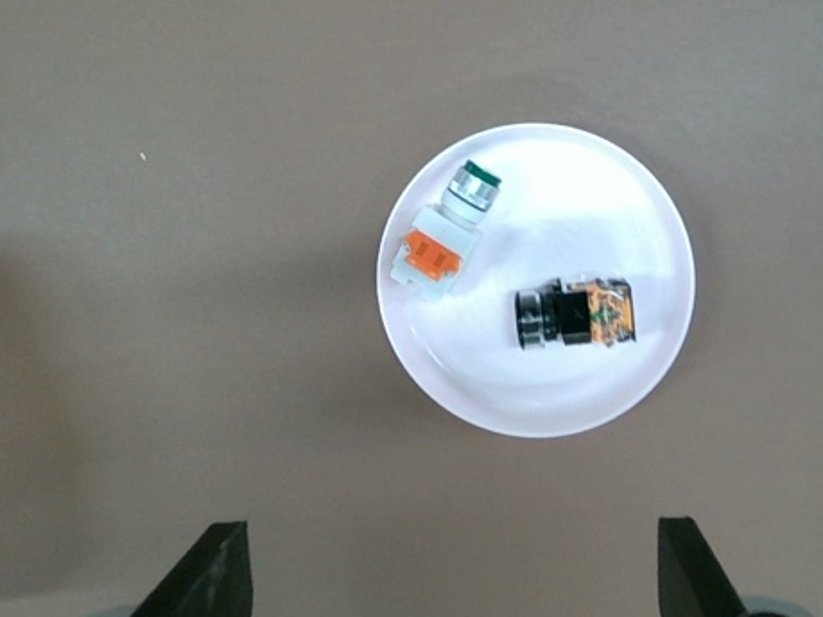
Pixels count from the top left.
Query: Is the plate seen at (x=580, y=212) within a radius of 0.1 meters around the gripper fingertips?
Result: no
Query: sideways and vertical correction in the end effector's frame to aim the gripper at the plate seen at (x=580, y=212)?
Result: 0.061 meters right, 0.070 meters up
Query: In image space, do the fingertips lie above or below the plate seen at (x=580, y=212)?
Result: below
